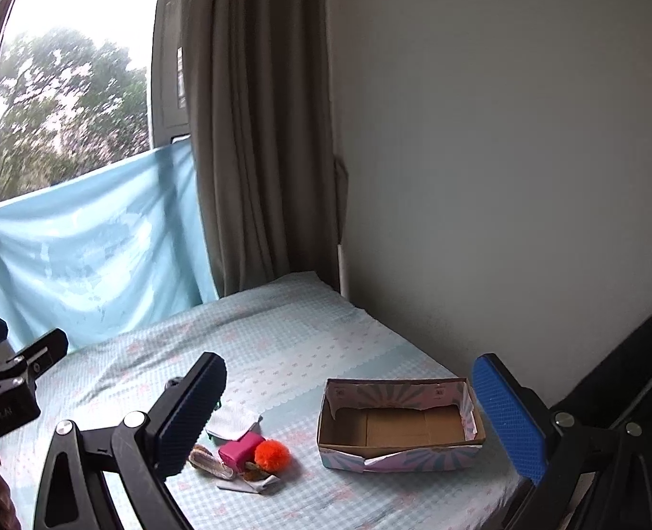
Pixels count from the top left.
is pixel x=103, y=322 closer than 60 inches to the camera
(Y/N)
Y
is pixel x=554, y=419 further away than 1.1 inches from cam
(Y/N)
Y
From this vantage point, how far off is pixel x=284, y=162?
45.5 inches
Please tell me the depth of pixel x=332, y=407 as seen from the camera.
23.2 inches
